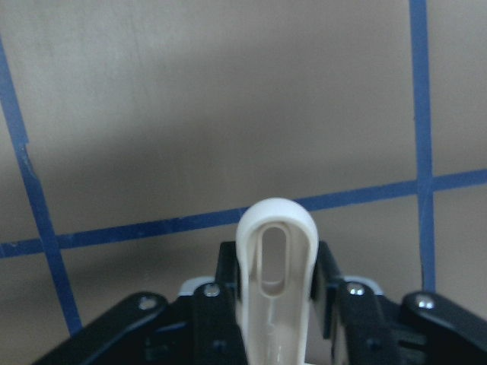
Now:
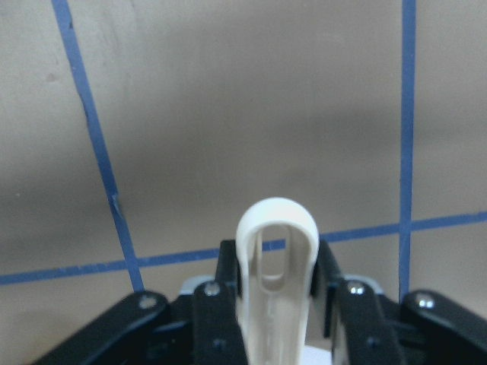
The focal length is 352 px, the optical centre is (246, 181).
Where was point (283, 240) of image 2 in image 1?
hidden
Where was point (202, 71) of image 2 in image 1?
out of view
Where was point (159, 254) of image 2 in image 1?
[87, 229]
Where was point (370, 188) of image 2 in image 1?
[375, 127]
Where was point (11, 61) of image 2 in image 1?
out of view
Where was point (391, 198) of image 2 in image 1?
[404, 142]
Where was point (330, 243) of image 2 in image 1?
[323, 210]
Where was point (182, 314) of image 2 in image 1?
on the gripper
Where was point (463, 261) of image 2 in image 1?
out of view
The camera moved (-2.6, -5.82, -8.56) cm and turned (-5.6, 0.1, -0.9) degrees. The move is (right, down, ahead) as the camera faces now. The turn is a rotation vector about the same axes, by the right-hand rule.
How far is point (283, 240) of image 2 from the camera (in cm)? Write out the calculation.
Match in image 1: hidden, so can't triangulate
Depth ≈ 30.9 cm
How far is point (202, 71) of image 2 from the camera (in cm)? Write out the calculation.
Match in image 1: out of view, so can't triangulate
Depth ≈ 26.3 cm
